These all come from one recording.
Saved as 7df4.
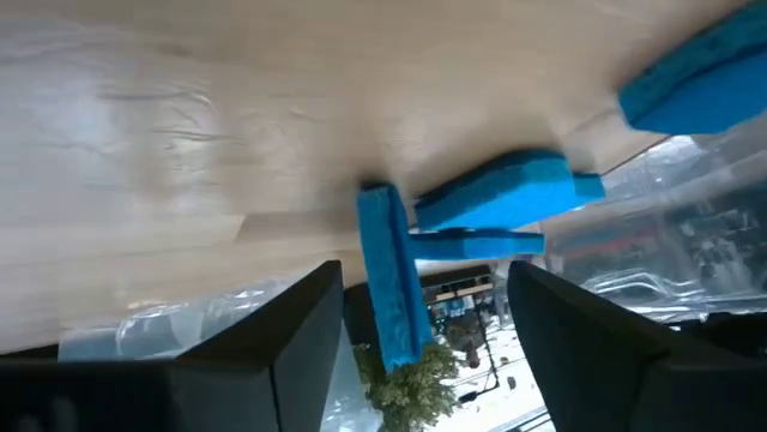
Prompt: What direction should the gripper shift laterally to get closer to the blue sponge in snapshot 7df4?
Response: Right.

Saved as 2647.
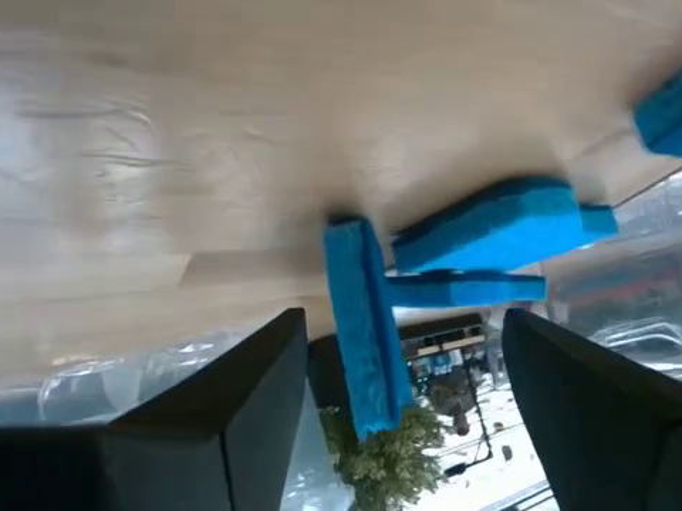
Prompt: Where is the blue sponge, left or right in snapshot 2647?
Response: Right.

